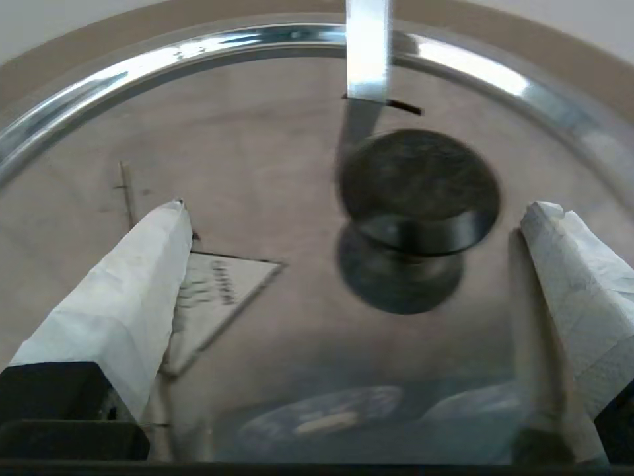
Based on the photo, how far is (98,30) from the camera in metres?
0.193

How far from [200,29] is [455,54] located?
11.1cm

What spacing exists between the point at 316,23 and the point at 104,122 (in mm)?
100

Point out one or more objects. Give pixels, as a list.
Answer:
- knob (417, 192)

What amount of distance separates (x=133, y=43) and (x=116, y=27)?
15 millimetres

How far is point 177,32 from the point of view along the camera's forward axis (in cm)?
19.1

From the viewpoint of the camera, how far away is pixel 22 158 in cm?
15.9

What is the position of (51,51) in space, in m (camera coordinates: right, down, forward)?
(-0.114, -0.080, 0.185)

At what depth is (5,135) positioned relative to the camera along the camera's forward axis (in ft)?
0.517

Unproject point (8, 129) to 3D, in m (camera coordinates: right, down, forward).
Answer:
(-0.114, -0.040, 0.159)

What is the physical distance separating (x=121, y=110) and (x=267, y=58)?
0.216 ft

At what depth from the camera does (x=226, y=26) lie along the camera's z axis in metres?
0.191

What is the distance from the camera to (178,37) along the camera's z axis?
7.41 inches

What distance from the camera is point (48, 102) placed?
167 millimetres

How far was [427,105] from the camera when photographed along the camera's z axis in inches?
6.90
